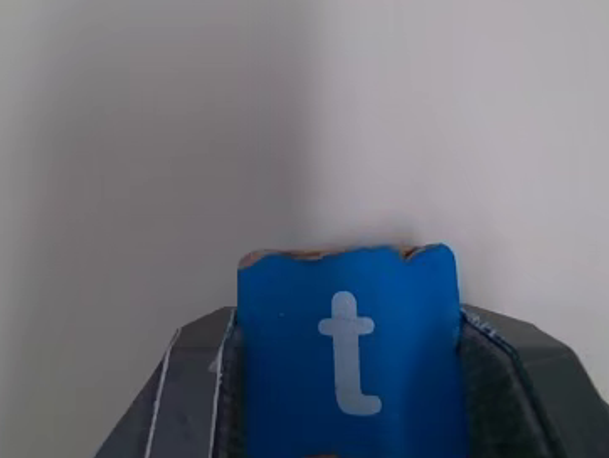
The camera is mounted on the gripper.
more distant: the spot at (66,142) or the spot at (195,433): spot at (66,142)
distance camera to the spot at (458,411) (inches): 3.6
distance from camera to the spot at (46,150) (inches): 4.6
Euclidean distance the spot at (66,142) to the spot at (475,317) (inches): 3.0
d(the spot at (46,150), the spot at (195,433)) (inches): 2.8
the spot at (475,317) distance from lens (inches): 3.6
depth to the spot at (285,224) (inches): 4.5
